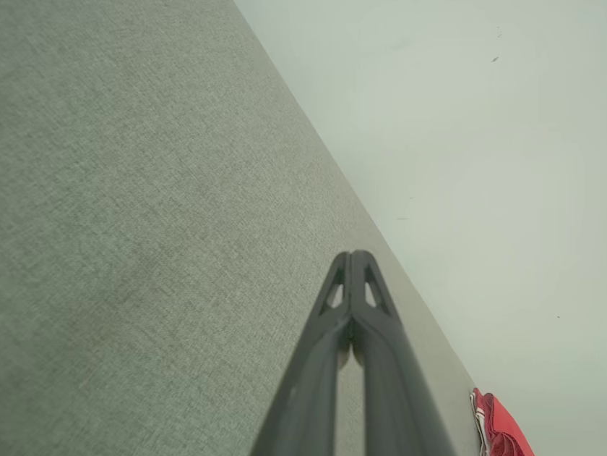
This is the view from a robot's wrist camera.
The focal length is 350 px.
1. How far is the spot at (563, 333) from where the picture was taken? Report lengths in mm. Reply in plain English.
The spot at (563, 333) sits about 704 mm away.
2. Report the point-to-point distance between the spot at (161, 377) and the spot at (335, 213). Report lengths in mm. Reply in plain English.
Roughly 282 mm in a straight line.
3. Can you tell how far the spot at (517, 21) is from the camera? Report lengths in mm. Reply in plain English.
Maybe 467 mm.
4. Which one is more in the foreground, the spot at (600, 166) or the spot at (17, 193)? Reply in plain English.
the spot at (17, 193)
5. How far away does the spot at (161, 377) sit from the point where this was shot? Report lengths in mm. Reply in plain English.
It's 166 mm away.
6. i need the depth for the spot at (335, 213)
Report lengths in mm. Reply in plain English.
Estimated at 413 mm.
7. The spot at (77, 402) — depth? Report lengths in mm. Reply in plain English.
Maybe 139 mm.
